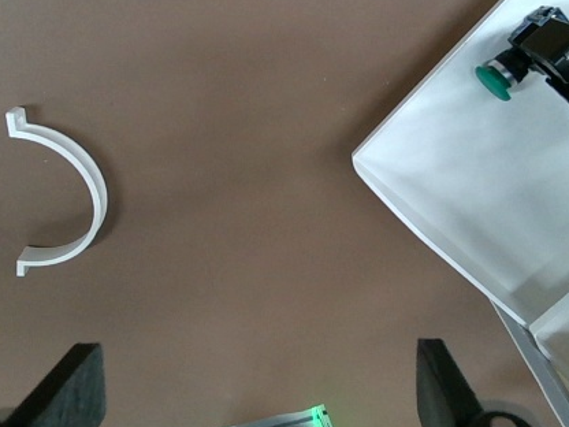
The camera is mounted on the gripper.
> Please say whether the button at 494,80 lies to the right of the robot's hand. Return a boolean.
true
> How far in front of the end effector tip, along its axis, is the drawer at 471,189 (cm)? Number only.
34.1
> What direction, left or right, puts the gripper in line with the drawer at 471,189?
right
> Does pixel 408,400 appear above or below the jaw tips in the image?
below
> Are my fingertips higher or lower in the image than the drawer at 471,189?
lower
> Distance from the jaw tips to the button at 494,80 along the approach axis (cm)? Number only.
28.1
